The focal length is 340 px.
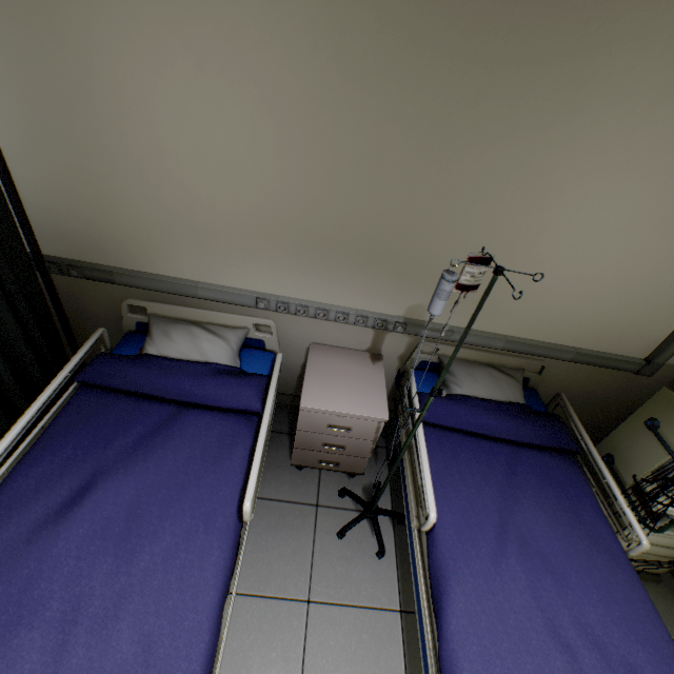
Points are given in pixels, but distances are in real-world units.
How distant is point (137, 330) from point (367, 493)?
1.87m

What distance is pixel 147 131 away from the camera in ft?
5.26

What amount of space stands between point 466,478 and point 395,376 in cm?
92

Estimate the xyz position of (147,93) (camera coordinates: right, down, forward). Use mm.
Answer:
(-847, -1093, 1511)

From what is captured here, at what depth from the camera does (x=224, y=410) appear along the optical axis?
1.82m

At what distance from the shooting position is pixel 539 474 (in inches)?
73.2

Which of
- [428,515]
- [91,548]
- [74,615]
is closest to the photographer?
[74,615]

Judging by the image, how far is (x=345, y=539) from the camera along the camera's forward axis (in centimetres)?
204

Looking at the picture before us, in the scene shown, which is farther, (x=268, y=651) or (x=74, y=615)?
(x=268, y=651)

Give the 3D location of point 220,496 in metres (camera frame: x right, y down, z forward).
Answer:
(-0.51, 0.70, 1.48)

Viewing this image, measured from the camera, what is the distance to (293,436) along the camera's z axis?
8.29 ft

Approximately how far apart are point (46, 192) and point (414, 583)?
8.95ft

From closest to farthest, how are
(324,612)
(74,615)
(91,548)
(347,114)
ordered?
(74,615), (91,548), (347,114), (324,612)

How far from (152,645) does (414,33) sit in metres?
2.42

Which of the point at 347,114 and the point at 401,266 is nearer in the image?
the point at 347,114

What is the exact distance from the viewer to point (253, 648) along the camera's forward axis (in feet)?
5.24

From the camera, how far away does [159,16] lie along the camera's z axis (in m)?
1.35

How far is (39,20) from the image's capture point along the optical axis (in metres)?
1.37

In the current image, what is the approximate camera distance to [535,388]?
97.8 inches

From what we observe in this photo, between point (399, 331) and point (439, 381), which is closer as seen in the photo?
point (439, 381)

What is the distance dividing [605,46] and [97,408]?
2.76m

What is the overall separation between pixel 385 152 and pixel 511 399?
1.66m

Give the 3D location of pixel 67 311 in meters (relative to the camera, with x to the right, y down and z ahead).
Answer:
(-1.83, -0.18, 2.29)
